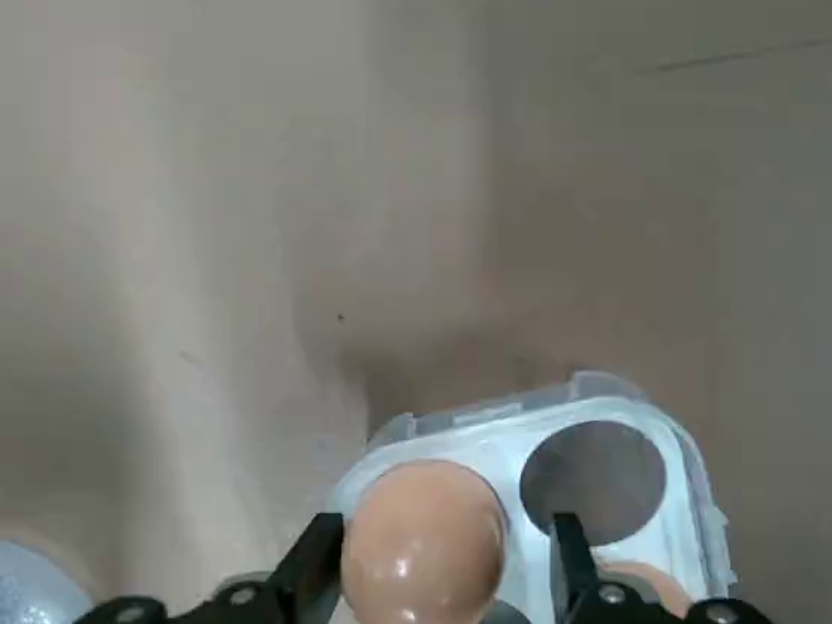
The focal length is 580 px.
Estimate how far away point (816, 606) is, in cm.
20.6
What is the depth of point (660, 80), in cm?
16.6
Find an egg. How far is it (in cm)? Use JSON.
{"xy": [424, 545], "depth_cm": 12.4}
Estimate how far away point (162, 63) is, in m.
0.17
